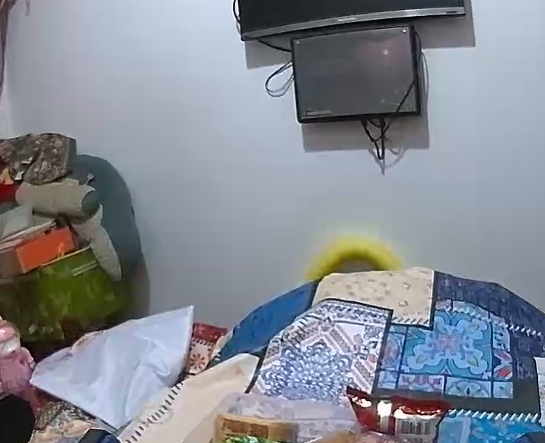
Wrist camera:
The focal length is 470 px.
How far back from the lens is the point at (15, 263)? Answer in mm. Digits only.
1504
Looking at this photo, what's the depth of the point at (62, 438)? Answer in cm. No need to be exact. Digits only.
81
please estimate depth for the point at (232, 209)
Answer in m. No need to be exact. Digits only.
1.74
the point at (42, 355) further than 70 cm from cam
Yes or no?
yes
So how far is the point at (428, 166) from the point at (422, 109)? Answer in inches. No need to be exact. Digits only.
7
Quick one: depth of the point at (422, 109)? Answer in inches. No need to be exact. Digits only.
55
